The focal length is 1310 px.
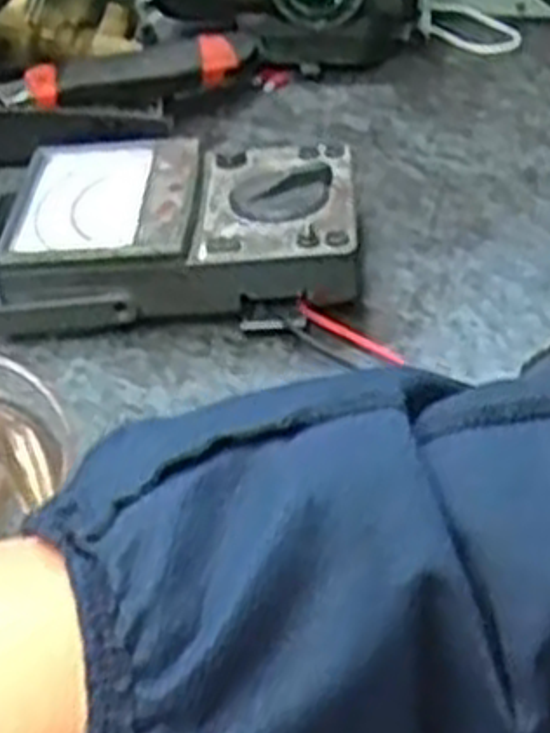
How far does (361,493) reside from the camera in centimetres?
30.2

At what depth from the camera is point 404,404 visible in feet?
1.07

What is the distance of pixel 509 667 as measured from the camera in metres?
0.31

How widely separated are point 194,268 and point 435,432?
10.86 inches

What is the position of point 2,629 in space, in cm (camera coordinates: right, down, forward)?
(-5.9, 5.7, 28.7)

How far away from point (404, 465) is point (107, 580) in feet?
0.24

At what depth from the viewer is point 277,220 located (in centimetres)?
61.0

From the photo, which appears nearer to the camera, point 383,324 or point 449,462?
point 449,462

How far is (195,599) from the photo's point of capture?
28.9 cm

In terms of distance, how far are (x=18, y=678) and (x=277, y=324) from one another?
337mm

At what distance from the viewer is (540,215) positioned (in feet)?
2.21

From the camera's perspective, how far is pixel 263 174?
0.65 m

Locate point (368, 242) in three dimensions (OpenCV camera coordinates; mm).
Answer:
(48, -63, 666)

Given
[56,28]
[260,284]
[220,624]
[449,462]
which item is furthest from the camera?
[56,28]

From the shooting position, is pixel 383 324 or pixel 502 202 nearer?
pixel 383 324

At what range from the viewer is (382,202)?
2.292 ft

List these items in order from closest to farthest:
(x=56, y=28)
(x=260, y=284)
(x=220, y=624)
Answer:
1. (x=220, y=624)
2. (x=260, y=284)
3. (x=56, y=28)

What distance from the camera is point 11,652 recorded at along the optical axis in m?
0.28

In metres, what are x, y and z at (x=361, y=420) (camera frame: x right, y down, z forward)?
(0.021, 0.013, 0.317)

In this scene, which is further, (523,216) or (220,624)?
(523,216)

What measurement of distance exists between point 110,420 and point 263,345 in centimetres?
8.3

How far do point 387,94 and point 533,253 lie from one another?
210mm
